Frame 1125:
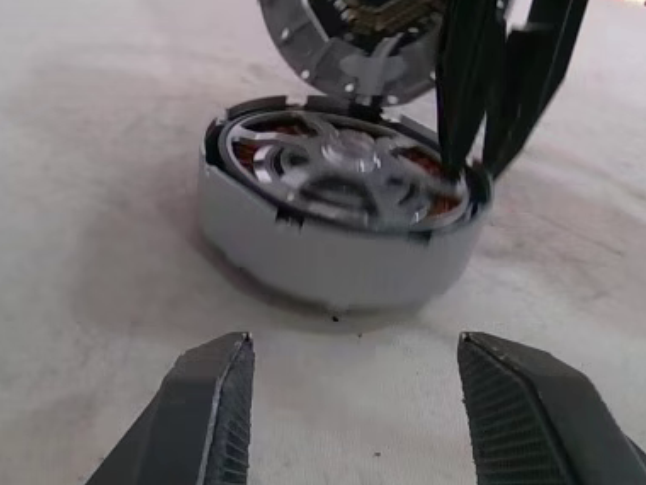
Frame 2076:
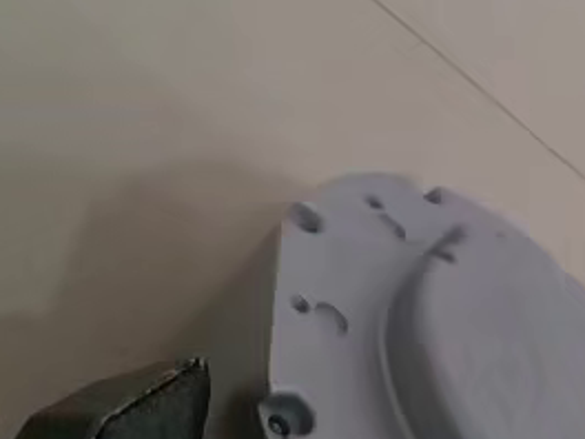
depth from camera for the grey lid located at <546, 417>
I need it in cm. Somewhere near 11.6 centimetres.
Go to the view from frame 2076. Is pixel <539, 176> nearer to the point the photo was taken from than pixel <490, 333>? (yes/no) No.
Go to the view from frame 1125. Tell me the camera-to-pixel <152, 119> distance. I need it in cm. Close to 26.2 centimetres.
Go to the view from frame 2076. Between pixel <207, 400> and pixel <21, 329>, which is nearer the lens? pixel <207, 400>
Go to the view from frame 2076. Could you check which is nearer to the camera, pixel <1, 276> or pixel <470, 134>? Going with pixel <1, 276>.
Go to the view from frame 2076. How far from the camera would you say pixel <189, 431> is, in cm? Pixel <189, 431> sits about 9.3 centimetres away.
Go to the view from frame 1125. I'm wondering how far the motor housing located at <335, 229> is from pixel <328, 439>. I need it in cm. They're about 5.4 centimetres apart.
